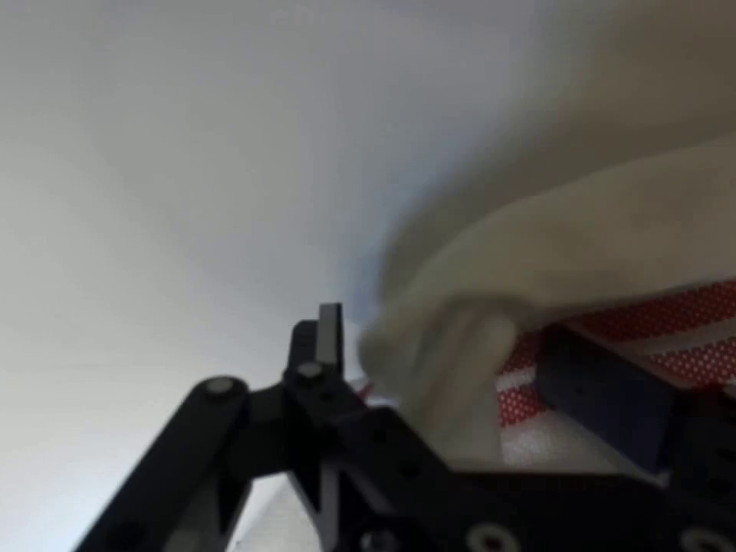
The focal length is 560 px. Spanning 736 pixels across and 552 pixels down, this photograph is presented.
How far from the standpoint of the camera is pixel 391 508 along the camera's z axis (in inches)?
3.28

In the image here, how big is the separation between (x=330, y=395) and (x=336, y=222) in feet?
0.242

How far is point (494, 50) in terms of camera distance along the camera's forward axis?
159 mm

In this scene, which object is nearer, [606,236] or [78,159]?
[606,236]

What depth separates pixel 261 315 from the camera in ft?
0.613

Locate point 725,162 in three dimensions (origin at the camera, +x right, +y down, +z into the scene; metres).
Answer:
(0.095, -0.030, 0.155)

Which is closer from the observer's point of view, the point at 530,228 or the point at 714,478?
the point at 714,478

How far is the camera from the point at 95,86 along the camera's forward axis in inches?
7.28

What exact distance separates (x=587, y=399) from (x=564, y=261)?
3.9 centimetres

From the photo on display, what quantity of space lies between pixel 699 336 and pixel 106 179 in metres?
0.191

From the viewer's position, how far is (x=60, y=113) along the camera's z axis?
0.621 feet

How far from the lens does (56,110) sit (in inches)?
7.46

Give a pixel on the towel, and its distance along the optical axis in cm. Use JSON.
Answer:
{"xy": [583, 238], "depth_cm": 16.0}

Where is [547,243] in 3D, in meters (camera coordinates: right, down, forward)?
(0.050, -0.009, 0.161)

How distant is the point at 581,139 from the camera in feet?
0.542

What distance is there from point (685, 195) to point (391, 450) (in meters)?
0.116

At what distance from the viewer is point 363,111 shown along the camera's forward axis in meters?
0.169
